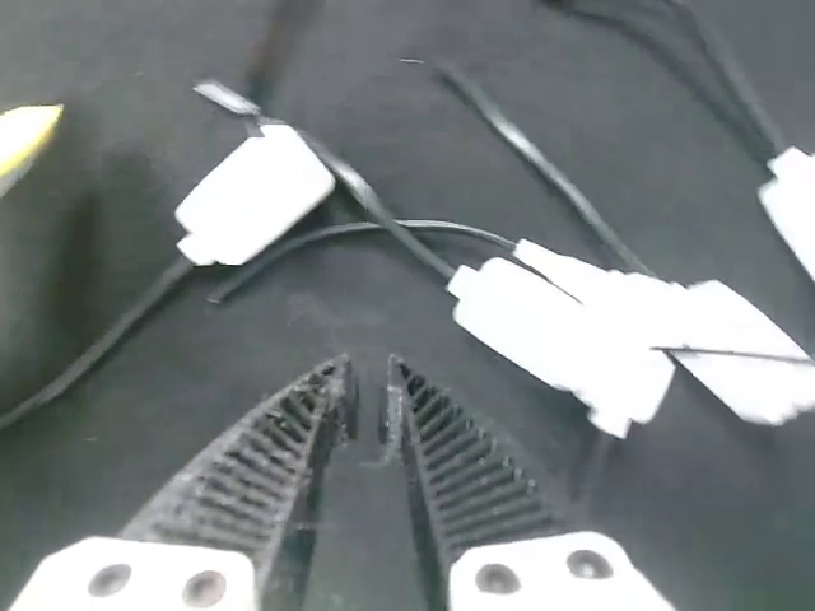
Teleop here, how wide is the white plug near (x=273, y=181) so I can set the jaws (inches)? Roughly 1.4 in.
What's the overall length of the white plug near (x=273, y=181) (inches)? Best guess, 2.4 in.
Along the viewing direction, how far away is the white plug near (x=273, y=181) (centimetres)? Close to 21.2 cm.
